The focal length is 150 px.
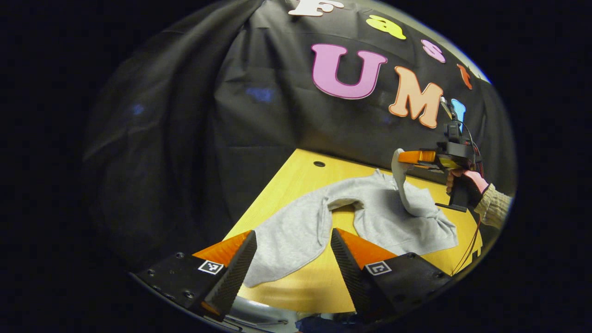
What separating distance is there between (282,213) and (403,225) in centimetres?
34.6

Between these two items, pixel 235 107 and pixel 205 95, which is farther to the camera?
pixel 235 107

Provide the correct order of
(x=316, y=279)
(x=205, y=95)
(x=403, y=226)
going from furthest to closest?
(x=205, y=95), (x=403, y=226), (x=316, y=279)

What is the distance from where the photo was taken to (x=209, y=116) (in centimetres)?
51.7

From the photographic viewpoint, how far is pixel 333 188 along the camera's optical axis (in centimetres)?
45.9

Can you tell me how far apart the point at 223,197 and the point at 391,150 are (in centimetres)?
95.8

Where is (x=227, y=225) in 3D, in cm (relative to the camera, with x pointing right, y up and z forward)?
(-45.3, -42.1, 84.5)

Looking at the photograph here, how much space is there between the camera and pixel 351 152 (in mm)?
695

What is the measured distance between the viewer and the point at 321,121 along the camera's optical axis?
64.8cm

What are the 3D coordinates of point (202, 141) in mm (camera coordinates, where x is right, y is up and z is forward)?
(-391, 135, 523)

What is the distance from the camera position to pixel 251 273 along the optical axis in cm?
19.8

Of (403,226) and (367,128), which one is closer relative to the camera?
(403,226)

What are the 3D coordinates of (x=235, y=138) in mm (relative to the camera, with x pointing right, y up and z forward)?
(-283, 162, 635)

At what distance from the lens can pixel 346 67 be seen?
0.47m

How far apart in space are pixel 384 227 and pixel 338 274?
19.1cm

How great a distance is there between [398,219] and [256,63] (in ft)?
2.83

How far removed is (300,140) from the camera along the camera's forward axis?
0.73 m

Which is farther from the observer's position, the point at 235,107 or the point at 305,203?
the point at 235,107

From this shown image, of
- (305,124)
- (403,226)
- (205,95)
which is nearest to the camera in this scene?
(403,226)

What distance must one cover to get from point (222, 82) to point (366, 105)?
64.4cm

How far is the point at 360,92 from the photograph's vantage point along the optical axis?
51.6 centimetres

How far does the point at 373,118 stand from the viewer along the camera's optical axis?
1.875 feet

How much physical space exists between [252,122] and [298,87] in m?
0.28
